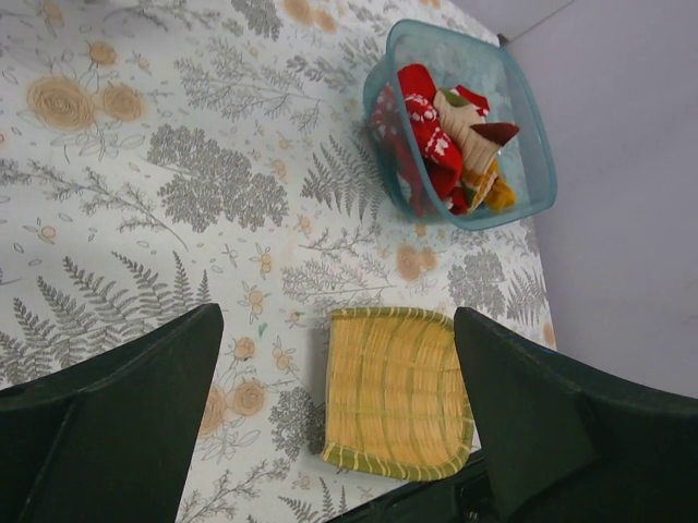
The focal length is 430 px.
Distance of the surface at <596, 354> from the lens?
72 centimeters

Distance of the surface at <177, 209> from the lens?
33 centimeters

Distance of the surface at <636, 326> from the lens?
68 centimeters

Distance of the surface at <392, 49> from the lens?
44 centimeters

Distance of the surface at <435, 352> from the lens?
48 centimeters

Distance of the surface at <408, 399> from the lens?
45 centimeters

